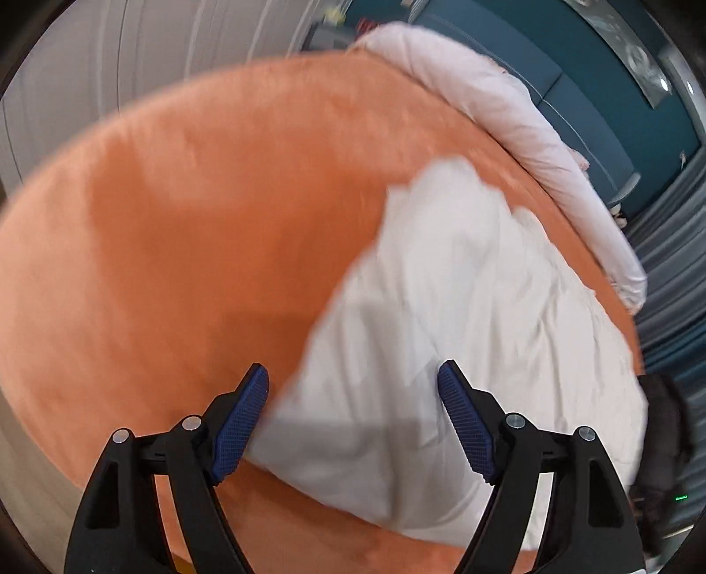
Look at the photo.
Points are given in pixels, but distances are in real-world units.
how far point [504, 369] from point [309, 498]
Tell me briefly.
Roughly 16.0cm in a straight line.
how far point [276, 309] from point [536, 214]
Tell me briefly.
Roughly 64.2cm in a straight line.
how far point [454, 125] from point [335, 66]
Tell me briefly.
Roughly 33.1cm in a straight line.
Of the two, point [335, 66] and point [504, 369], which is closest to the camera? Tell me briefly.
Pretty sure it's point [504, 369].
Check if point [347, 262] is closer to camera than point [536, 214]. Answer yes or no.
yes
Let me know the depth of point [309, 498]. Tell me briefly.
About 11.7cm.
